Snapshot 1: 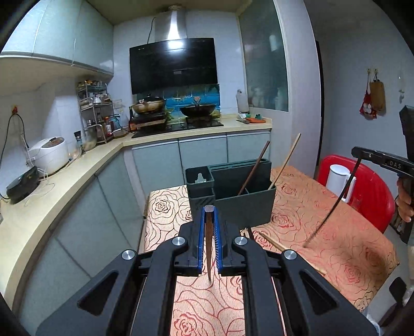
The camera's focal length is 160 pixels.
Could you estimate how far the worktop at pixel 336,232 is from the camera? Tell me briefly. Looks like 30.9 cm.
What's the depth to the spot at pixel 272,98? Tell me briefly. Looks like 111.8 cm.
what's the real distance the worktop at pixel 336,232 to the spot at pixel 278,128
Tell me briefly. approx 97.0 cm
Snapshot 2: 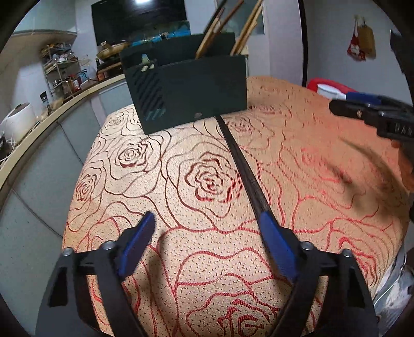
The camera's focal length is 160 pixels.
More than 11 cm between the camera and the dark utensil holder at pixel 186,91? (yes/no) yes
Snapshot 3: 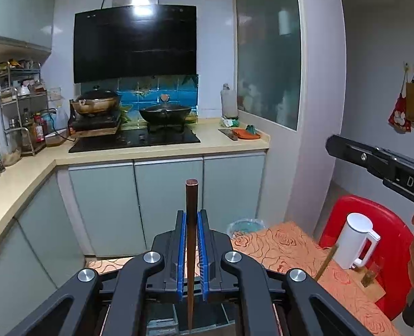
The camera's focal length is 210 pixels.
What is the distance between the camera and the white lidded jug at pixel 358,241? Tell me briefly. 64.5 cm or so.
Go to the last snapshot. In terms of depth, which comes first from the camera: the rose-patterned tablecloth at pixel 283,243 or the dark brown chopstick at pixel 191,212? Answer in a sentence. It looks like the dark brown chopstick is nearer.
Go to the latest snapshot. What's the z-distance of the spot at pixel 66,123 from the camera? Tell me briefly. Depth: 122.7 cm.
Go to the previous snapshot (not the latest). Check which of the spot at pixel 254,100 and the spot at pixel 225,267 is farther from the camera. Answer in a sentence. I think the spot at pixel 254,100.
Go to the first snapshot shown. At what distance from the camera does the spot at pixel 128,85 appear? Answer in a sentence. It's roughly 136.0 cm from the lens.
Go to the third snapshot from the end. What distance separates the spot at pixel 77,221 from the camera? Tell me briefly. Roughly 47.1 cm.
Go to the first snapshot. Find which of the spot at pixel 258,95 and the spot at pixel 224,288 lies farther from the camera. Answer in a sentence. The spot at pixel 258,95 lies farther out.
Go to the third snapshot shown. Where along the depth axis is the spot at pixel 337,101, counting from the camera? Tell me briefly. 88.1 cm from the camera.
